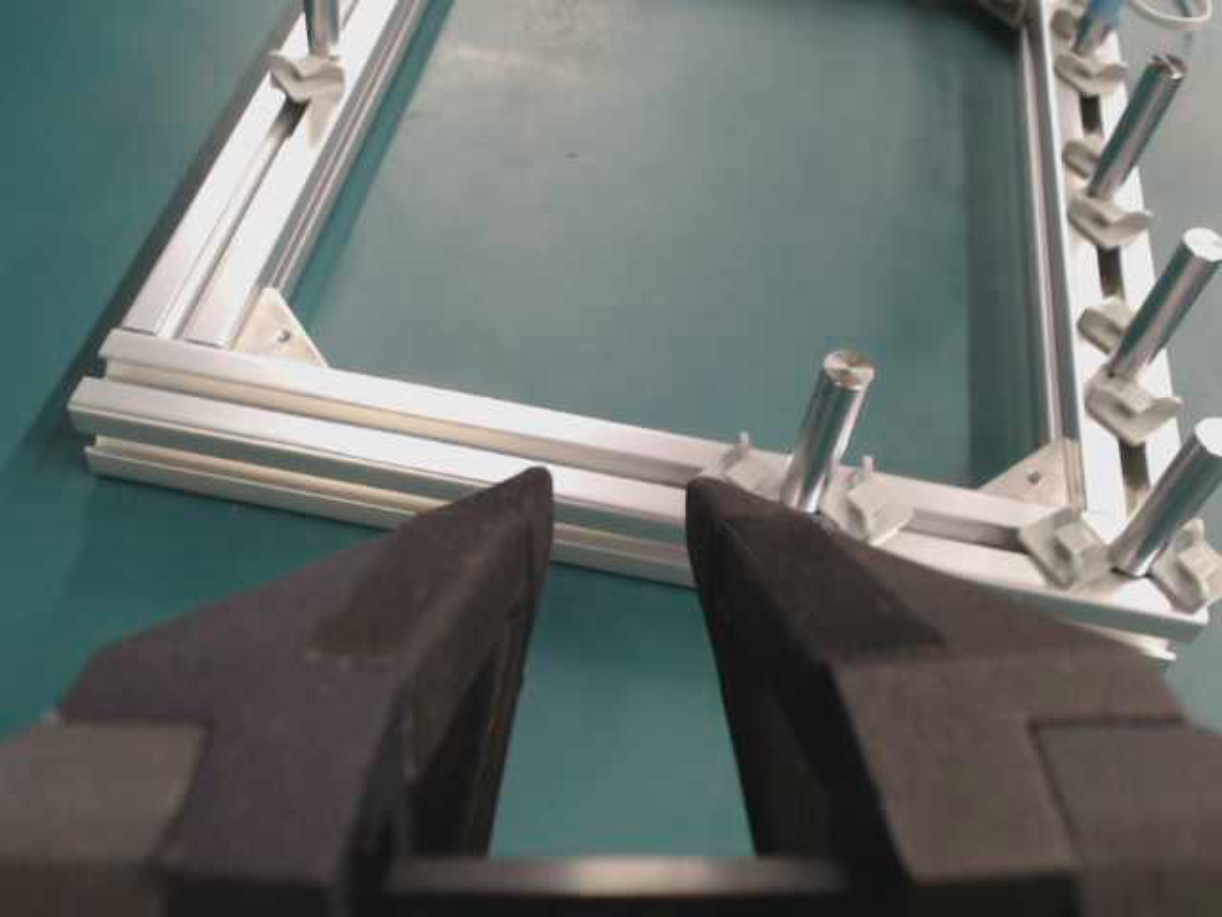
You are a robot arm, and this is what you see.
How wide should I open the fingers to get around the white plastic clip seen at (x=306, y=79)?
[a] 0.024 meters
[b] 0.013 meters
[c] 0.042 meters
a
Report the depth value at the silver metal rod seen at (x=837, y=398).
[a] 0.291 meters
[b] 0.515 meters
a
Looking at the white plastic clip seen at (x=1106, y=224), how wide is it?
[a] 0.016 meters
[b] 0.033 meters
a
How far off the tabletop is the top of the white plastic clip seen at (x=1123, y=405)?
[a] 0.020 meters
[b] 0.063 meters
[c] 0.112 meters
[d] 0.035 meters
d
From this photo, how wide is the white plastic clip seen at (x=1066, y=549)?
0.017 meters.
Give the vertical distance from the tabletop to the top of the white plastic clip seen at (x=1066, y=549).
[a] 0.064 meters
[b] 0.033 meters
b
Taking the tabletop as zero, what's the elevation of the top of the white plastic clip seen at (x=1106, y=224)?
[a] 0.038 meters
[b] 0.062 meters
a
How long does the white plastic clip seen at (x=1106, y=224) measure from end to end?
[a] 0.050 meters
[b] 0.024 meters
b
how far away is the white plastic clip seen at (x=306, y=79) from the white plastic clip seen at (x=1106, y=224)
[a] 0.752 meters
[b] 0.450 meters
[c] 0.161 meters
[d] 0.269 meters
d
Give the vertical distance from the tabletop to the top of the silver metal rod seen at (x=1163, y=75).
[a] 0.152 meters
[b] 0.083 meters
b
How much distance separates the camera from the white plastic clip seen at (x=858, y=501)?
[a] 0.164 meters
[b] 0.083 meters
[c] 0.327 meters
c
